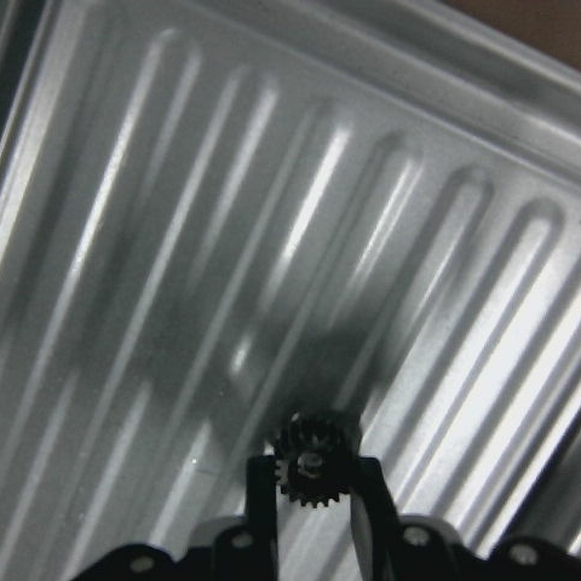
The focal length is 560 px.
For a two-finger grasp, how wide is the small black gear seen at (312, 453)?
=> 19 millimeters
